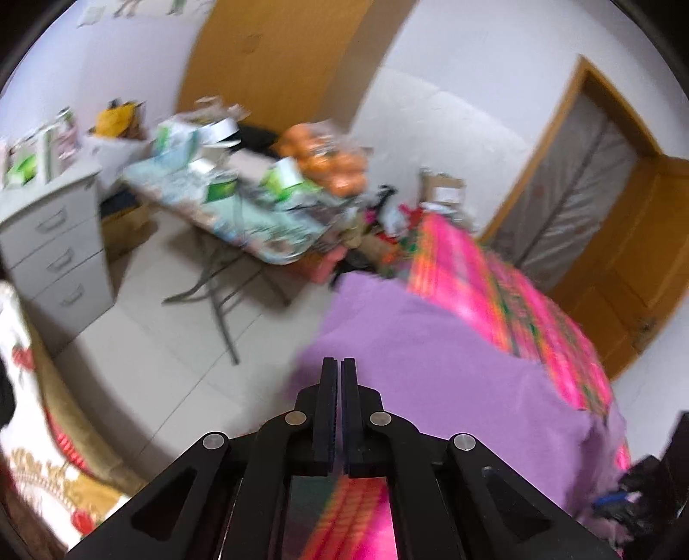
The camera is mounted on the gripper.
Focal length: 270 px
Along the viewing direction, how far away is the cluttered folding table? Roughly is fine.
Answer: It's 576 millimeters away.
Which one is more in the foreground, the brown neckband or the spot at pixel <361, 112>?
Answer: This image doesn't seem to have a brown neckband in it.
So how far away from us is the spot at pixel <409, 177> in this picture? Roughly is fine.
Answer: It's about 1383 millimeters away.
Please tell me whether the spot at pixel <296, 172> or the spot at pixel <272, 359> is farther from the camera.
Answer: The spot at pixel <272, 359> is deeper.
